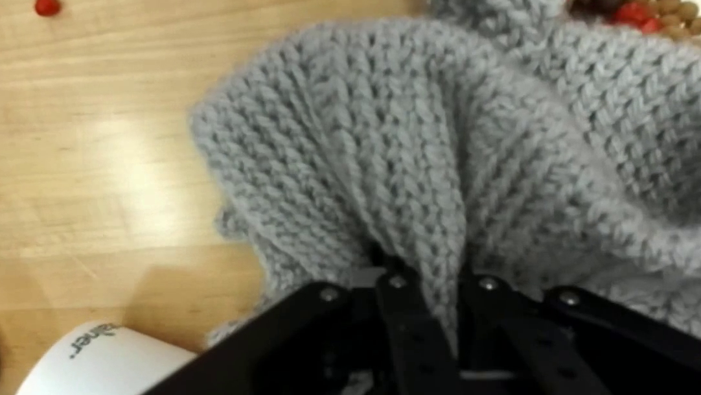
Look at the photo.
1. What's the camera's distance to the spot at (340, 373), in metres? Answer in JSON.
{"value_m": 0.120}
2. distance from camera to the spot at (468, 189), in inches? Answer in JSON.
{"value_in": 5.3}
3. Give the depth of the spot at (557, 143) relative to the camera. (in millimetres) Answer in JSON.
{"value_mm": 123}
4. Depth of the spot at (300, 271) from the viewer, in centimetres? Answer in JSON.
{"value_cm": 15.2}
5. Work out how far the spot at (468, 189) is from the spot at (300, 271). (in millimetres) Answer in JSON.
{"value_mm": 58}
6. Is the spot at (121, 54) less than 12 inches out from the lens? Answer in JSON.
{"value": true}
